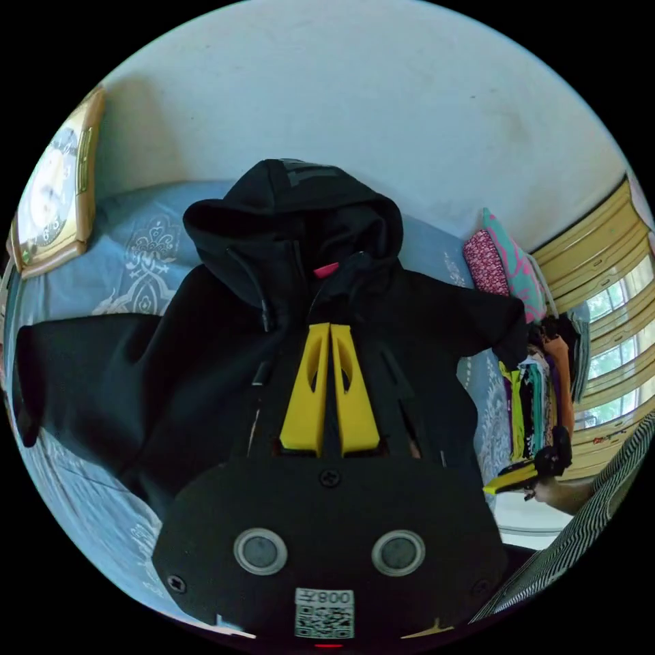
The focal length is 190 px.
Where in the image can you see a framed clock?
[51, 194]

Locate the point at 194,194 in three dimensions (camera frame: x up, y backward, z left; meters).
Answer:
(0.286, -0.271, 0.277)

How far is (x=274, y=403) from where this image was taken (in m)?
0.07

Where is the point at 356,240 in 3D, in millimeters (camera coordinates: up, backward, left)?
(148, -283, -43)

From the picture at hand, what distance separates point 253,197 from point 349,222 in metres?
0.17

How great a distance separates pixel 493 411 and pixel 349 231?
0.64 metres

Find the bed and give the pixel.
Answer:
[129, 235]

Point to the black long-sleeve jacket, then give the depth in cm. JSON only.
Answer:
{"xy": [205, 368], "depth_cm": 19.4}

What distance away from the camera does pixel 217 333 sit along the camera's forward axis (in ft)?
0.71

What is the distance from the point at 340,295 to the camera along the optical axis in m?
0.26

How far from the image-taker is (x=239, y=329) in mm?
227

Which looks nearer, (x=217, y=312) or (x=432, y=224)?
(x=217, y=312)

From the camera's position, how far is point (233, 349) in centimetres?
21.1

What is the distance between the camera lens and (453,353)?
381 mm

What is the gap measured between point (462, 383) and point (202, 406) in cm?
52.3

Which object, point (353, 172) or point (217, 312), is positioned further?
point (353, 172)

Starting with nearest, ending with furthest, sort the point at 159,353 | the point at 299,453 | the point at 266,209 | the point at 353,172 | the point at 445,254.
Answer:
1. the point at 299,453
2. the point at 159,353
3. the point at 266,209
4. the point at 353,172
5. the point at 445,254

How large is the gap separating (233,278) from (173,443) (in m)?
0.21

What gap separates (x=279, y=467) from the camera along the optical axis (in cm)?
4.9

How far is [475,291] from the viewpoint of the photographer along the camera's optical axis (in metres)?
0.46
